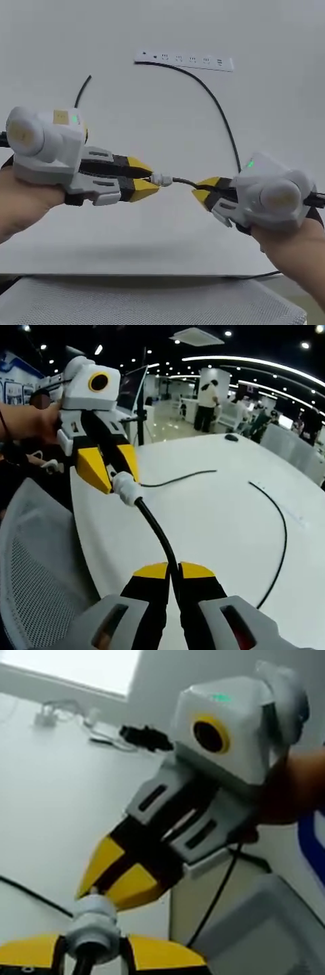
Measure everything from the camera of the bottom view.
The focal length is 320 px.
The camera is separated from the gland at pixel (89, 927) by 112 mm.
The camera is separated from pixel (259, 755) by 182 mm.
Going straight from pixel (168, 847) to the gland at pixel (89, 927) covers 106 mm.
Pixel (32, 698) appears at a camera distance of 2299 mm.
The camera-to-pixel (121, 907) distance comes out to 195 mm.
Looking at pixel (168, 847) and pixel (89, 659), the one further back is pixel (89, 659).
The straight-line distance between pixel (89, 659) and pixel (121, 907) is 2404 mm.
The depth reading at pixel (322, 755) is 276 mm.
